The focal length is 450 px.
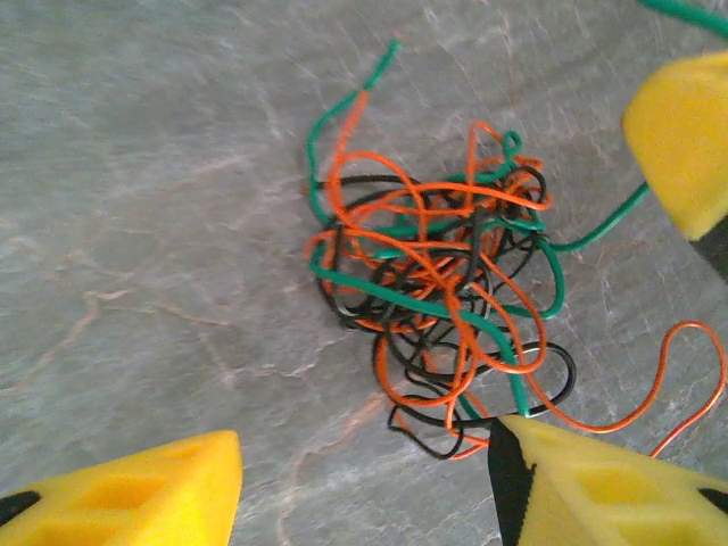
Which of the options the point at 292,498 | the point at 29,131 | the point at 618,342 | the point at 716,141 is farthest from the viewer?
the point at 618,342

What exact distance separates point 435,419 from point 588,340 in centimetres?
8.2

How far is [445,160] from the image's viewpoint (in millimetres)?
184

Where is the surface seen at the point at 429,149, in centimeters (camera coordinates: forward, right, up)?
(18.2, 2.9, 5.1)

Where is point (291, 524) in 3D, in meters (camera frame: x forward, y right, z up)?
(0.172, -0.026, -0.097)

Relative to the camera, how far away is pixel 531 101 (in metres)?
0.19

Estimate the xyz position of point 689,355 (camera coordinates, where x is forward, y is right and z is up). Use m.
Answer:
(0.219, 0.164, -0.040)

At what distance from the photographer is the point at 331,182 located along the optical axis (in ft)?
0.56

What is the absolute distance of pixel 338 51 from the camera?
17.1 centimetres

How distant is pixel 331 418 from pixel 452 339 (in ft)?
0.19

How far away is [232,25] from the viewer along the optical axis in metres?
0.16

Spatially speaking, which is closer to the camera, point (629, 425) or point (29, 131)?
point (29, 131)

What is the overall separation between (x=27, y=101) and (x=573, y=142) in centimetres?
21.2

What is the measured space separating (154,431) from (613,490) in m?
0.15

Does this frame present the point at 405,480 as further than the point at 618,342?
No

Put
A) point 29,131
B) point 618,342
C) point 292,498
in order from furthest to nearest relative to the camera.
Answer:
point 618,342
point 292,498
point 29,131

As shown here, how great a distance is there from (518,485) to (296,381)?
11.0 cm

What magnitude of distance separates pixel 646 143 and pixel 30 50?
188mm

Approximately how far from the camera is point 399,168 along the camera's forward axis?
17.7cm

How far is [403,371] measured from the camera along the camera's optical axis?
18.2 cm

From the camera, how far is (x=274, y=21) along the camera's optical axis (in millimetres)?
165

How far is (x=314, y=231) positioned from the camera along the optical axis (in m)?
0.17

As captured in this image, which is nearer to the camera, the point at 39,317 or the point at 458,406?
the point at 39,317
